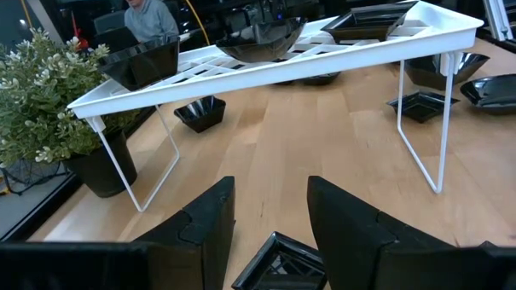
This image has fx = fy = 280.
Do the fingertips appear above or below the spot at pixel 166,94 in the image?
below
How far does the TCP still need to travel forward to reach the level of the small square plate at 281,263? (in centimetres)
8.7 cm
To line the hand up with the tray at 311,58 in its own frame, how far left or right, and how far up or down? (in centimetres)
right 3.8 cm / up 4.4 cm
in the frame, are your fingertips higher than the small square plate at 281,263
yes
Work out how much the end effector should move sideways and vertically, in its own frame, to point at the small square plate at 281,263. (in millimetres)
right 20 mm / down 120 mm
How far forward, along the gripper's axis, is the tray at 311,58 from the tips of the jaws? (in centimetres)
11.4 cm
